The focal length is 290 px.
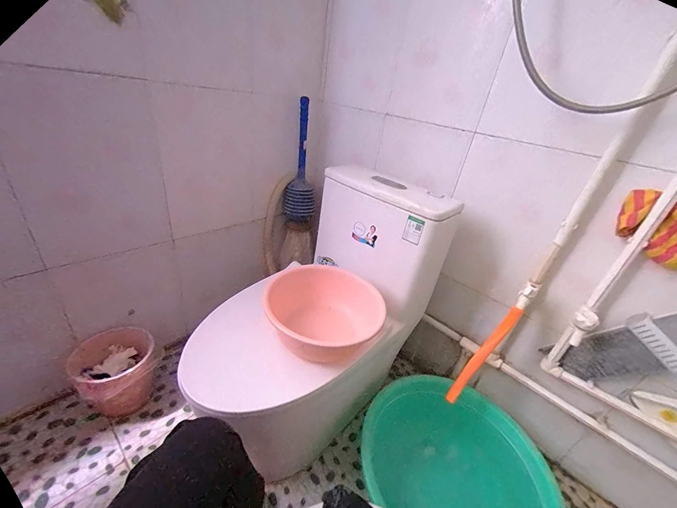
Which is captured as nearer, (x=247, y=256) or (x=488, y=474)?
(x=488, y=474)

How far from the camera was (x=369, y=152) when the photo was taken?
1.040 meters

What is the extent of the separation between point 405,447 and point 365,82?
1161 millimetres

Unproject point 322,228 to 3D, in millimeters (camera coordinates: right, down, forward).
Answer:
(-55, -83, 946)

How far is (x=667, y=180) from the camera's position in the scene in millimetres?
585

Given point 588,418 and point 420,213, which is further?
point 588,418

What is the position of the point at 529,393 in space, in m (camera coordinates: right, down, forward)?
(0.591, 0.433, 0.886)

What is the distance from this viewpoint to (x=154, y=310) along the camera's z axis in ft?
3.905

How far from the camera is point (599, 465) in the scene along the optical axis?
83.3 cm

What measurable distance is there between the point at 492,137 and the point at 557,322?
1.783 ft

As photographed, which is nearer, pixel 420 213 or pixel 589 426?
pixel 420 213

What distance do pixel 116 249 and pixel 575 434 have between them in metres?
1.502

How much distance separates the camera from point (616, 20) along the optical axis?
0.588m

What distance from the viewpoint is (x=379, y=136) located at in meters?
1.011

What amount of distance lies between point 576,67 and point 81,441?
160.6cm

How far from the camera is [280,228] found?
4.105 ft

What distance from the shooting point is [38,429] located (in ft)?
2.737

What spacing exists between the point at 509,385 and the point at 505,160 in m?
0.698

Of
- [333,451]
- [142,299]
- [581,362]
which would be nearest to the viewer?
[581,362]

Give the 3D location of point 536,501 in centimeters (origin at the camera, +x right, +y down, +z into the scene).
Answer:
(46.2, 57.9, 66.8)

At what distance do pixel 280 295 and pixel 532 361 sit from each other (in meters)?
0.775

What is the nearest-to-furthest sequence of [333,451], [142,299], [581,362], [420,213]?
[420,213] → [581,362] → [333,451] → [142,299]

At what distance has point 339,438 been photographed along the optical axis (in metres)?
0.898
